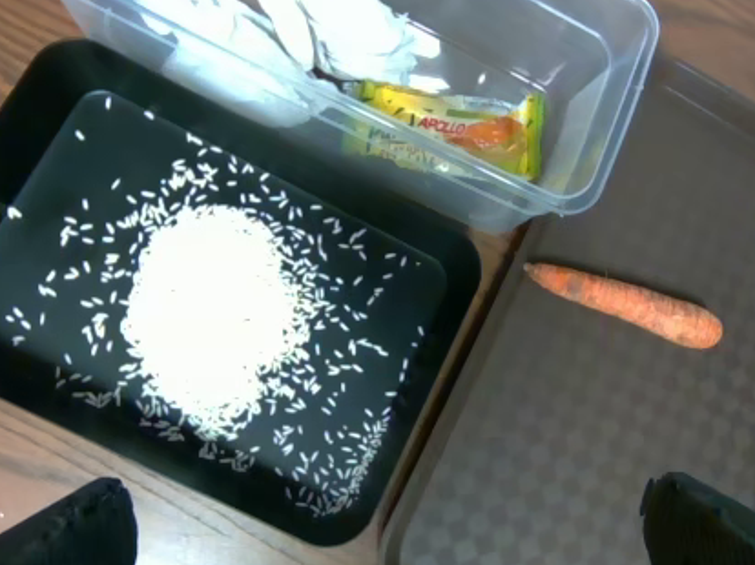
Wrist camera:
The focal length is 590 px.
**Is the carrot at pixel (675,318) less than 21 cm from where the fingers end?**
no

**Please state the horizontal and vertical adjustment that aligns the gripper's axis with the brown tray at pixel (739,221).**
right by 25.0 cm and down by 6.2 cm

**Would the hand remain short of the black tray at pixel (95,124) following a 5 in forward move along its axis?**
yes

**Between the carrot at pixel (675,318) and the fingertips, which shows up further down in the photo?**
the fingertips

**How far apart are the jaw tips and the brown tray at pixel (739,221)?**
approx. 41.7 cm

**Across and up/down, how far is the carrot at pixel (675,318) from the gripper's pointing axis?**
right by 18.7 cm and down by 10.7 cm

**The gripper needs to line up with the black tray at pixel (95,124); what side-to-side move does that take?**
left by 17.3 cm

